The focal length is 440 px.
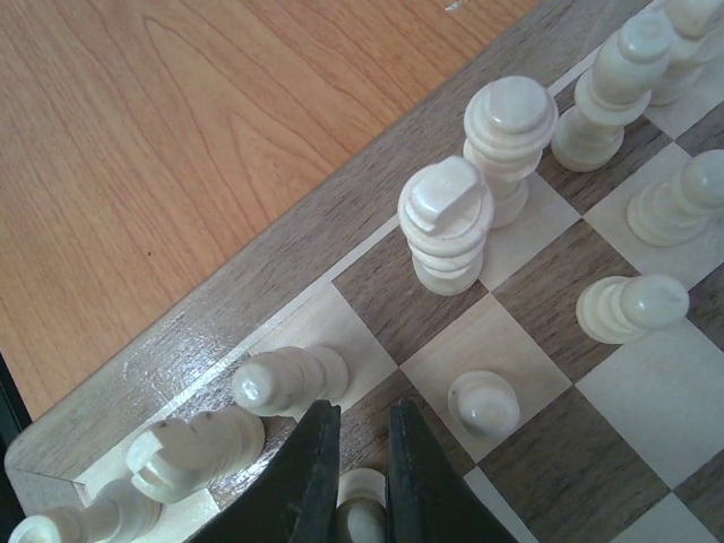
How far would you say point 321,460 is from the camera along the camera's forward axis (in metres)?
0.068

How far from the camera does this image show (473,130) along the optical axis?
0.257ft

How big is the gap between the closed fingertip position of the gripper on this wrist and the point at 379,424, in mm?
19

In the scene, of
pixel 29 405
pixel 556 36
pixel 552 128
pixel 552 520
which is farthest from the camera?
pixel 29 405

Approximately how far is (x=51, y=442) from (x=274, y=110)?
0.429 ft

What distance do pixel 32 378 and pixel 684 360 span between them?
0.684ft

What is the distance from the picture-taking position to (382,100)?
0.158 metres

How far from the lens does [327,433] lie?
0.077m

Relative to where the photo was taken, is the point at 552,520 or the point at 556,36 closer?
the point at 552,520

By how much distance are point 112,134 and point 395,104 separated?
0.114 m

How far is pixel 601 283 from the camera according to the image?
10.3 centimetres

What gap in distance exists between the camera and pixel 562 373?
0.108 metres

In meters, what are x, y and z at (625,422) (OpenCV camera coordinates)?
(0.062, 0.036, 0.103)

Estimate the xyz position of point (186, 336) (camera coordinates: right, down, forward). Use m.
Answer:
(-0.051, 0.019, 0.128)

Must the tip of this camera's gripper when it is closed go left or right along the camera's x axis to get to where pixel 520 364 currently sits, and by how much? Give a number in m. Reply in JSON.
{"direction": "right", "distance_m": 0.038}

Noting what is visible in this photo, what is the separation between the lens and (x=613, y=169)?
11.5 centimetres

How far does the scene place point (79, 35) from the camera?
0.625ft

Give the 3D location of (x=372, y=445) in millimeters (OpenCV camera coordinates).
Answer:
(3, 45, 113)

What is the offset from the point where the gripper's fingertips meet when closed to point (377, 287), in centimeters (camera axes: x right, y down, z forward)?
(0.3, -2.9, 2.5)

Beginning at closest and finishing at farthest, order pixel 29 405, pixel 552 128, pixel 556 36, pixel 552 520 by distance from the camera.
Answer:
pixel 552 128 → pixel 552 520 → pixel 556 36 → pixel 29 405

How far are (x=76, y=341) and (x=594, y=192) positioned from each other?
0.179 meters

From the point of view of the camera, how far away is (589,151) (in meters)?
0.107

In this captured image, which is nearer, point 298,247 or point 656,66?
point 656,66

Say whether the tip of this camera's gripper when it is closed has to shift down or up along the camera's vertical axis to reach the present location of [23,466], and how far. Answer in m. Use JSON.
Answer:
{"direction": "down", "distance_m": 0.024}

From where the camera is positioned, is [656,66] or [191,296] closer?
[656,66]

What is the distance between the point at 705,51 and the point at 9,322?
23.4cm

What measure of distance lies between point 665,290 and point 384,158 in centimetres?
7.7
